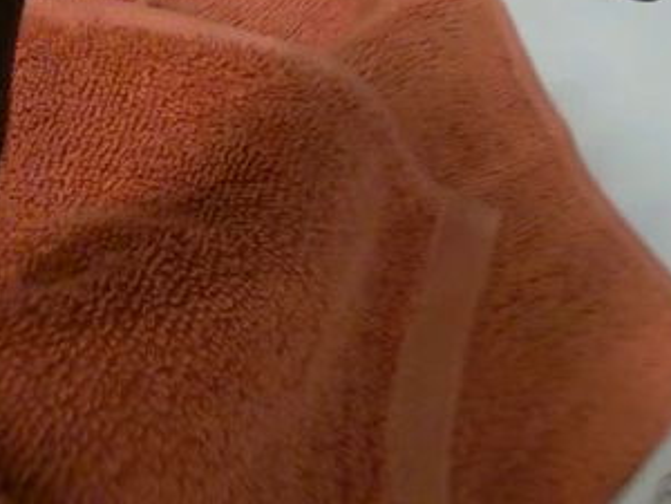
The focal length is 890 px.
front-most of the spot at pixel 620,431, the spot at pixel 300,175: spot at pixel 300,175
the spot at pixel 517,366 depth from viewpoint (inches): 8.1
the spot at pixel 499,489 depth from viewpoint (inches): 7.3
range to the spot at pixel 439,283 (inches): 8.0
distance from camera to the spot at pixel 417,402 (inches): 7.3
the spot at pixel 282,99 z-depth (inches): 7.2
